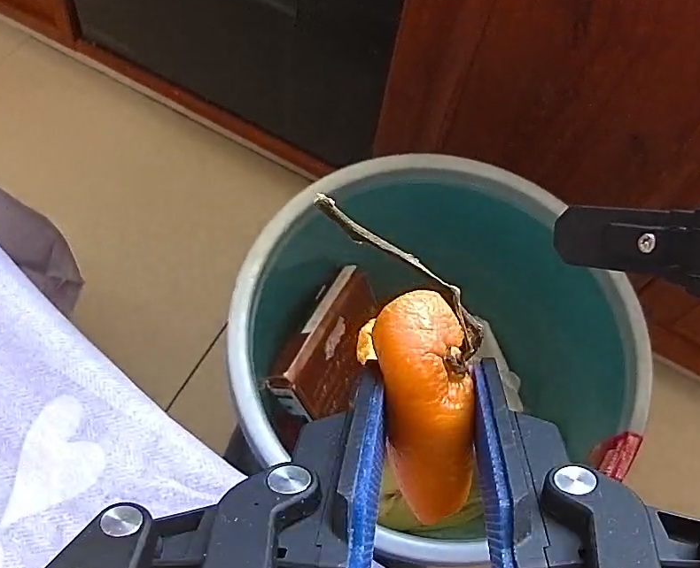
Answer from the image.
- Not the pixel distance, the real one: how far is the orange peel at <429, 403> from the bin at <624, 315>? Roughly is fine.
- 23 cm
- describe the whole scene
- A black gripper with blue-lined fingers holds a piece of orange peel with a dry stem above a round bin with a grey rim. A brown box and some other rubbish are in the bin, which stands on a beige tiled floor beside reddish-brown wooden furniture. A pale lavender fabric with a white heart on it is at the left.
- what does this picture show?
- A gripper is holding a wrinkled orange peel with a dry brown stem over an open waste bin.
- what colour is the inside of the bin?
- The inside of the bin is teal green.
